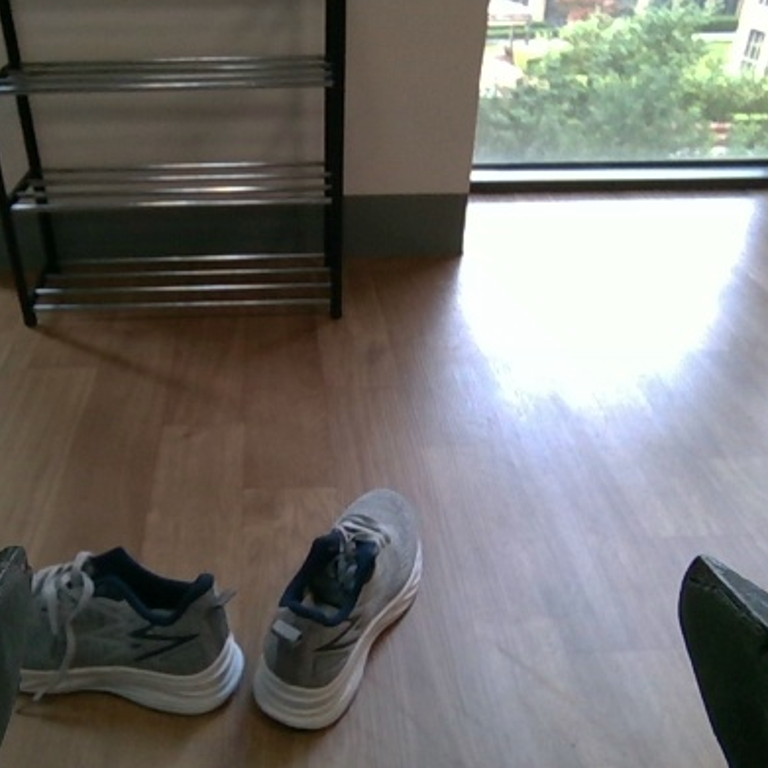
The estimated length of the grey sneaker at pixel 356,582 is 241 mm.
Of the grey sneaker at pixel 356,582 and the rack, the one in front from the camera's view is the grey sneaker.
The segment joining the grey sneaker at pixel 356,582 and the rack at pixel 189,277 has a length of 846 mm.
